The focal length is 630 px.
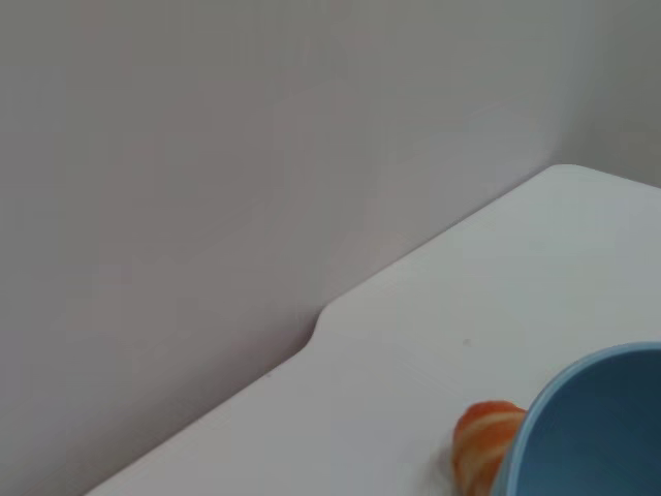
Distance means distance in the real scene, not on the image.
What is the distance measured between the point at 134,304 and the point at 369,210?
0.20m

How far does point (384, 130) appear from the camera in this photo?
456mm

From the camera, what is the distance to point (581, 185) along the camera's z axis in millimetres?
656

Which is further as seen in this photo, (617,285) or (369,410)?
(617,285)

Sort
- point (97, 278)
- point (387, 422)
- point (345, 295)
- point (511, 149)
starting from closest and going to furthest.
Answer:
point (97, 278) → point (387, 422) → point (345, 295) → point (511, 149)

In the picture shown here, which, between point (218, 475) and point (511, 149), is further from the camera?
point (511, 149)

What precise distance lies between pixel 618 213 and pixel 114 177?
1.581 ft

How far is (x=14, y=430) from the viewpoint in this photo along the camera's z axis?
321mm

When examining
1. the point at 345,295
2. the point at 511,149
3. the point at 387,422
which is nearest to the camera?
the point at 387,422

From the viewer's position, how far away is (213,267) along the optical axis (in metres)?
0.38

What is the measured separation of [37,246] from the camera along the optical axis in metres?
0.29

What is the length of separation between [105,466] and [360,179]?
0.823ft

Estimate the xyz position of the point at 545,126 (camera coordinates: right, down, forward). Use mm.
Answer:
(230, -129, 657)

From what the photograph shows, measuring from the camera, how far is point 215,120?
341 mm

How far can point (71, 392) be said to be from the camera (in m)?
0.34

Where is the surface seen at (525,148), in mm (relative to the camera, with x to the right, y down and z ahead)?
(204, -104, 640)

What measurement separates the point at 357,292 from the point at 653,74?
601 millimetres

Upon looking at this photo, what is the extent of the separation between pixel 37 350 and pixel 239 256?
0.416 feet

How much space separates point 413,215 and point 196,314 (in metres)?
0.22

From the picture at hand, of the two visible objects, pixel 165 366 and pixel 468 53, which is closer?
pixel 165 366

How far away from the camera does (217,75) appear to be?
0.33 m

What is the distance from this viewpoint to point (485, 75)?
0.53m

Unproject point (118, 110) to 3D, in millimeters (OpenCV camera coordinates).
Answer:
(-96, -66, 298)
